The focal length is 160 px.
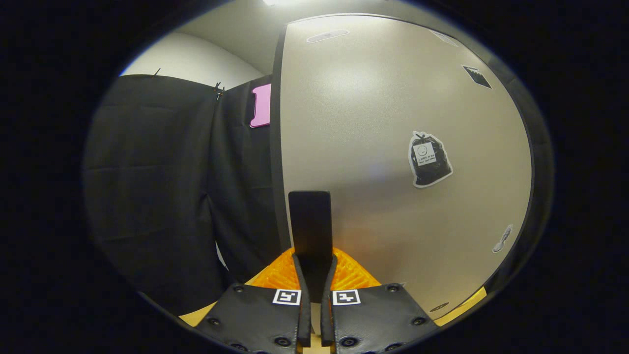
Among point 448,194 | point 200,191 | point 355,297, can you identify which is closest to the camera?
point 355,297

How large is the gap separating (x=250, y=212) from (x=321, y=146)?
2.573 feet

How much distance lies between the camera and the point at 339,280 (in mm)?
80

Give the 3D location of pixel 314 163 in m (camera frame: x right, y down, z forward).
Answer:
(0.000, -0.018, 0.143)

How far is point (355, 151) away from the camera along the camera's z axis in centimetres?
13.0

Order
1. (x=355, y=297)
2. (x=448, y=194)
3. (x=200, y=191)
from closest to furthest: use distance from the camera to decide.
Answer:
(x=355, y=297) < (x=448, y=194) < (x=200, y=191)

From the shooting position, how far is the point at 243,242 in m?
0.80

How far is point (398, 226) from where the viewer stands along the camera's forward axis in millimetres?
123

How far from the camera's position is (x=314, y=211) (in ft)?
0.36

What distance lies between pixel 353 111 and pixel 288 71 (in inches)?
4.11

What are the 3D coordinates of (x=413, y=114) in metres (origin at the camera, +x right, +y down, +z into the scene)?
(0.088, -0.067, 0.109)

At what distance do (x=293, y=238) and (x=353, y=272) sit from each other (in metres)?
0.05

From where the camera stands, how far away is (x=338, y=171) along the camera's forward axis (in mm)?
136

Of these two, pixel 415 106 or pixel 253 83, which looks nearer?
pixel 415 106

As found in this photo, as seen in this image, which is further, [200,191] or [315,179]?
[200,191]

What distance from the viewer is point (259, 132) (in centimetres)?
81.6

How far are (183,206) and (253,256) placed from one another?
0.60 metres

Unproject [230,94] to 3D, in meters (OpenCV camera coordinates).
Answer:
(-0.583, -0.675, 0.816)

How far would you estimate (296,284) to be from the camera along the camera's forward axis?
7.4cm

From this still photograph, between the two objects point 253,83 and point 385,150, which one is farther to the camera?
point 253,83

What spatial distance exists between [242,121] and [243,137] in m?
0.13

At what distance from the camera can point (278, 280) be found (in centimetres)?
7.9

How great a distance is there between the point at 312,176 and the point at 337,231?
0.210 ft
